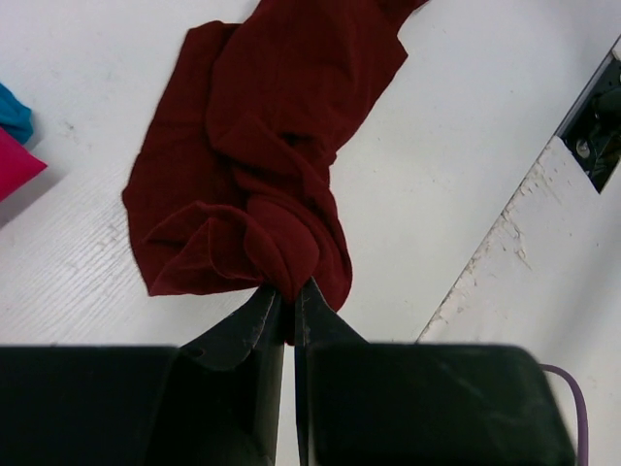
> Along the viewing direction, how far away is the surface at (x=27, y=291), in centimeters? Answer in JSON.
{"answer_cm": 31.7}
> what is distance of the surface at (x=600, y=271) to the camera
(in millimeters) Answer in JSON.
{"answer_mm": 563}
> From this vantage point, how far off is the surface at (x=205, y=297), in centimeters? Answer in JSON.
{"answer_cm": 36.6}
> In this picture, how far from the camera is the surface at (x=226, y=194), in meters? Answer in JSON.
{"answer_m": 0.356}
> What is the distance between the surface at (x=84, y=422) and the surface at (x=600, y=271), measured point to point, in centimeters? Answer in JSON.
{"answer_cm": 70.5}
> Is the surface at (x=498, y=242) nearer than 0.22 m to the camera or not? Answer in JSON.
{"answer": false}
